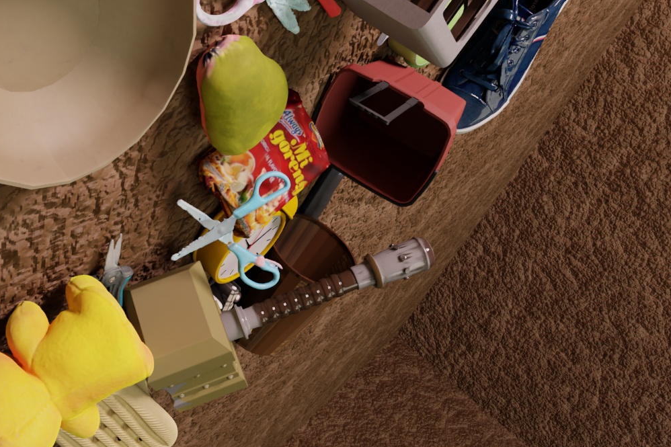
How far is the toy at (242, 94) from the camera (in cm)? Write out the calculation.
Opposite edges: (237, 34), (237, 155)
Real span ≈ 9.7 cm
Span in the image = 155 - 34 = 121 px
Focal length ≈ 620 px
Depth = focal length × real span / span in the image = 620 × 9.7 / 121 = 49.7 cm
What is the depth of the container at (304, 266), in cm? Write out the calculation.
Opposite edges: (330, 228), (245, 349)
Real span ≈ 20.1 cm
Span in the image = √((330 - 245)² + (349 - 228)²) = 148 px
Depth = focal length × real span / span in the image = 620 × 20.1 / 148 = 84.2 cm
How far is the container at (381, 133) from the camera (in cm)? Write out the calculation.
Opposite edges: (325, 93), (445, 157)
Real span ≈ 14.7 cm
Span in the image = √((445 - 325)² + (157 - 93)²) = 136 px
Depth = focal length × real span / span in the image = 620 × 14.7 / 136 = 67.0 cm
